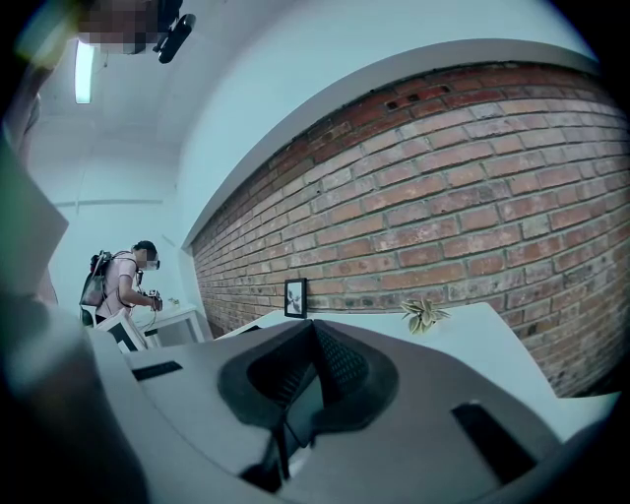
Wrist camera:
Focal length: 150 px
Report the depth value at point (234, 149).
0.555 metres
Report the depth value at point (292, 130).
0.448 metres
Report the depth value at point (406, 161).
0.336 metres
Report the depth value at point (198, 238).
1.368 metres
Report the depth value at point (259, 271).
0.735 metres
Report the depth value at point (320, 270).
0.523 metres
